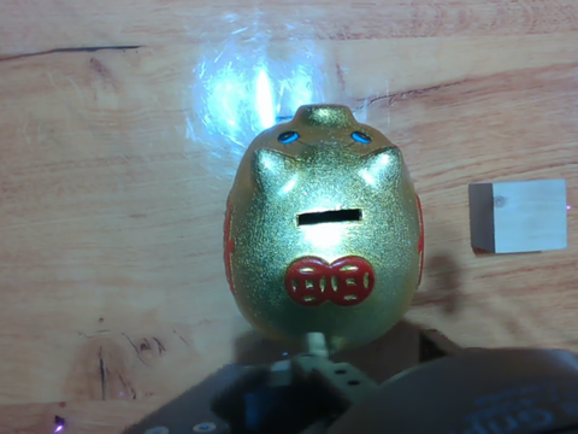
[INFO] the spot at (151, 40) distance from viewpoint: 41 cm
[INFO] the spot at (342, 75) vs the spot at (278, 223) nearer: the spot at (278, 223)
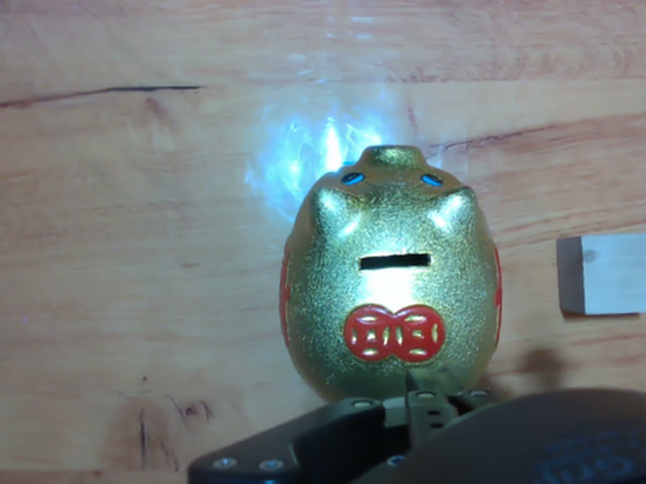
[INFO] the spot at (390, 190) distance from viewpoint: 33 cm
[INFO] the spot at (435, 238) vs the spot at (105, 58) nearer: the spot at (435, 238)
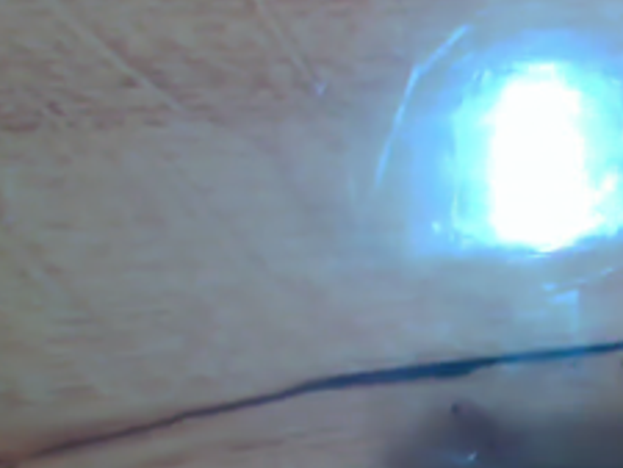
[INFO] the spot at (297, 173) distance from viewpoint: 25 cm
